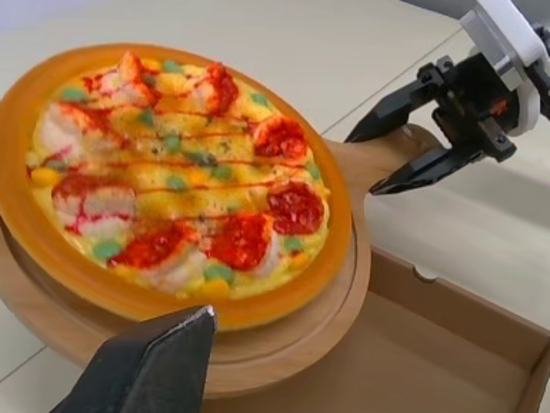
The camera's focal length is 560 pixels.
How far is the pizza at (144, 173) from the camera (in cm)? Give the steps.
Real size: about 13.5 cm
Edges: (28, 158), (328, 197)
Size in the image = sqrt((328 - 28)^2 + (197 - 158)^2) = 303 px
Depth = focal length * real size / size in the image = 560 * 13.5 / 303 = 25.0 cm
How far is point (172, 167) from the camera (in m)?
0.255
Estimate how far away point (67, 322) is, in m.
0.218
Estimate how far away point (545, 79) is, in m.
0.294
